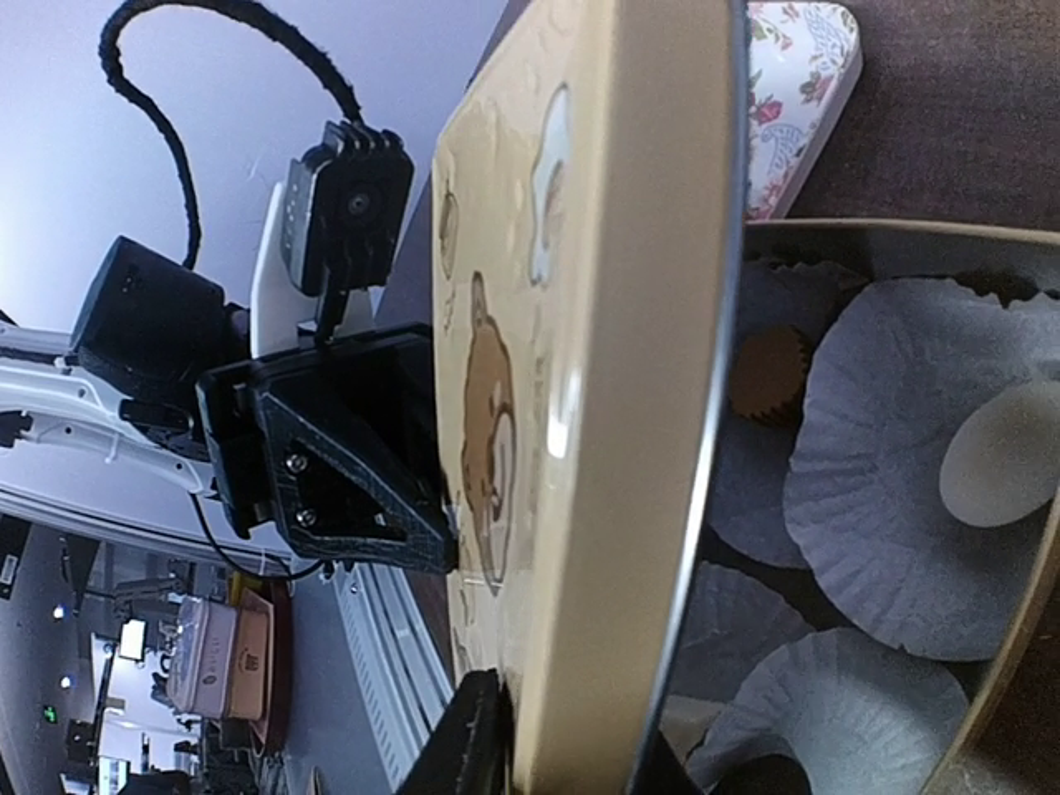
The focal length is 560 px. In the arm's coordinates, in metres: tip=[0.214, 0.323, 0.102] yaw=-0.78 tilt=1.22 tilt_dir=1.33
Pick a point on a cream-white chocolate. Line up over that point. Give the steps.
Cream-white chocolate: at (1002, 456)
Spot straight below the gripper: (780, 672)
Offset right in the image ≈ 0.072 m
Offset up in the image ≈ 0.035 m
Image right, in the arm's axes = (cos(yaw), sin(yaw)) = (cos(-0.78), sin(-0.78)) = (0.711, -0.703)
Image up, in the arm's axes = (-sin(yaw), cos(yaw)) = (0.703, 0.711)
Move = offset right * image right + offset up * image up = 0.072 * (0.711, -0.703) + 0.035 * (0.703, 0.711) = (0.076, -0.026) m
Goal = tip + move = (0.214, 0.323) + (0.076, -0.026) = (0.290, 0.297) m
Distance to move = sqrt(0.076^2 + (-0.026)^2) = 0.080 m
Lined up already (within 0.02 m)? 0.080 >= 0.02, so no
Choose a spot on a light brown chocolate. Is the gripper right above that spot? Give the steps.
Light brown chocolate: at (766, 370)
Spot straight below the gripper: (780, 672)
Offset right in the image ≈ 0.017 m, after correcting for the viewing angle (in raw pixels, the point is left of the landing spot)
Offset up in the image ≈ 0.083 m
Image right, in the arm's axes = (cos(yaw), sin(yaw)) = (cos(-0.78), sin(-0.78)) = (0.711, -0.703)
Image up, in the arm's axes = (-sin(yaw), cos(yaw)) = (0.703, 0.711)
Move = offset right * image right + offset up * image up = 0.017 * (0.711, -0.703) + 0.083 * (0.703, 0.711) = (0.070, 0.047) m
Goal = tip + move = (0.214, 0.323) + (0.070, 0.047) = (0.284, 0.370) m
Distance to move = sqrt(0.070^2 + 0.047^2) = 0.084 m
Lined up (within 0.02 m)? 0.084 >= 0.02, so no
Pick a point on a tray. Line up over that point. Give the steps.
Tray: at (804, 75)
Spot straight below the gripper: (780, 672)
Offset right in the image ≈ 0.070 m
Offset up in the image ≈ 0.203 m
Image right, in the arm's axes = (cos(yaw), sin(yaw)) = (cos(-0.78), sin(-0.78)) = (0.711, -0.703)
Image up, in the arm's axes = (-sin(yaw), cos(yaw)) = (0.703, 0.711)
Move = offset right * image right + offset up * image up = 0.070 * (0.711, -0.703) + 0.203 * (0.703, 0.711) = (0.192, 0.095) m
Goal = tip + move = (0.214, 0.323) + (0.192, 0.095) = (0.406, 0.418) m
Distance to move = sqrt(0.192^2 + 0.095^2) = 0.214 m
Lined up already (within 0.02 m)? 0.214 >= 0.02, so no
